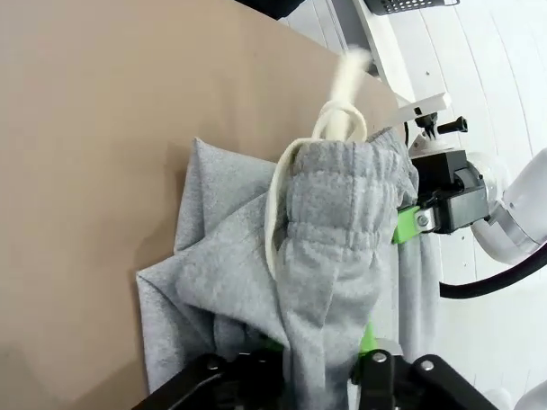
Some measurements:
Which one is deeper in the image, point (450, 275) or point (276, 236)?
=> point (450, 275)
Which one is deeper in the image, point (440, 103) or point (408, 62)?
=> point (408, 62)
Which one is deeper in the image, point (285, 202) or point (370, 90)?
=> point (370, 90)
